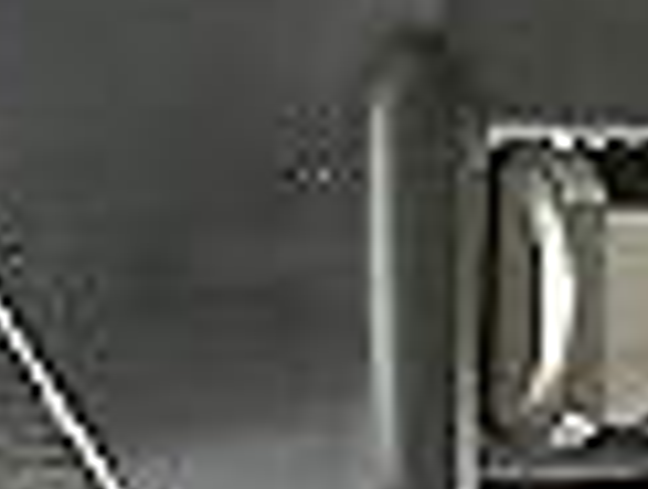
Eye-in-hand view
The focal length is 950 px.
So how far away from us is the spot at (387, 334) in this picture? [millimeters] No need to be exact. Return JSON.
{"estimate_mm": 402}

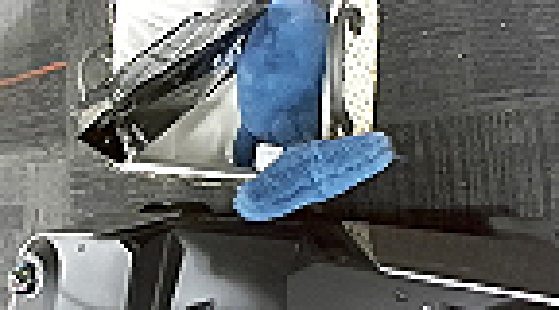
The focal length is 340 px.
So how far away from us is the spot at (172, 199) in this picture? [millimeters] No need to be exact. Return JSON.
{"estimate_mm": 694}

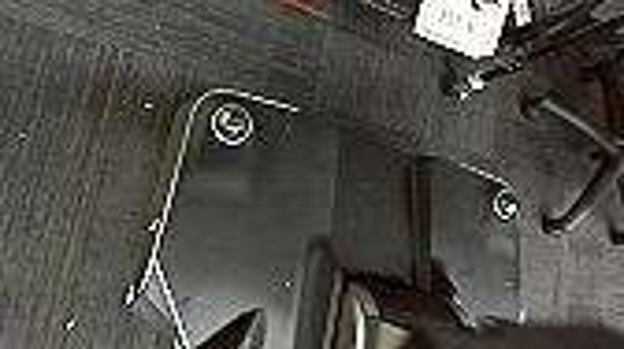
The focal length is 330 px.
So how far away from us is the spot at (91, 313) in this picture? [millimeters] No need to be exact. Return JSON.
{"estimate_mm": 602}

